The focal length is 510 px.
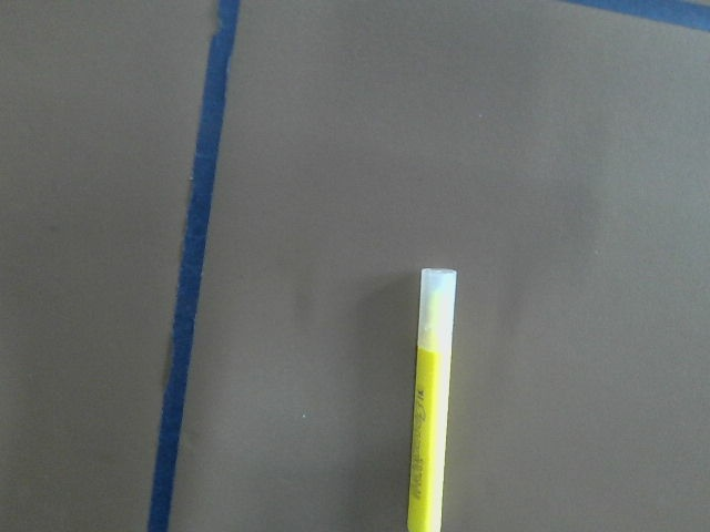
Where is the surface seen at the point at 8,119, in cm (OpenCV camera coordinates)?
(-15.0, -6.3, 22.0)

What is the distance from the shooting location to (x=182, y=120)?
223mm

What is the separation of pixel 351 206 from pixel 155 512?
0.577 ft

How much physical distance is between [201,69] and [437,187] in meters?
0.115

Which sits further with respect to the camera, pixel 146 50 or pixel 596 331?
pixel 596 331

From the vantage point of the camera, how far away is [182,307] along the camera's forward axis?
0.235m

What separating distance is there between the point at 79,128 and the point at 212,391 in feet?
0.431

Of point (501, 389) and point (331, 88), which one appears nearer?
point (331, 88)

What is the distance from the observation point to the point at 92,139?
0.730 feet

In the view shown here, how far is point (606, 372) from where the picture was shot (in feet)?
0.806

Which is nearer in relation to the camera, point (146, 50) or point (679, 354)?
point (146, 50)

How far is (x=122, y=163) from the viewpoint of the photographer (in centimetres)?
22.4

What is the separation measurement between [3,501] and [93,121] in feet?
0.613

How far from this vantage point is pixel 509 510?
0.255m

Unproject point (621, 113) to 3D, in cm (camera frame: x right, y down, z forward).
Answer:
(11.8, -6.7, 22.8)

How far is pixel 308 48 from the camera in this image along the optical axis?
0.721 ft

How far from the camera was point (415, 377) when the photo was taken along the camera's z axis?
0.796 ft

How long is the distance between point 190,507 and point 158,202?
0.484 feet

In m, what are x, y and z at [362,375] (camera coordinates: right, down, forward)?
(0.003, 0.052, 0.242)

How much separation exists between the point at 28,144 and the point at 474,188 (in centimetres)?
19.7

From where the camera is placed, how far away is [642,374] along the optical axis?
246mm
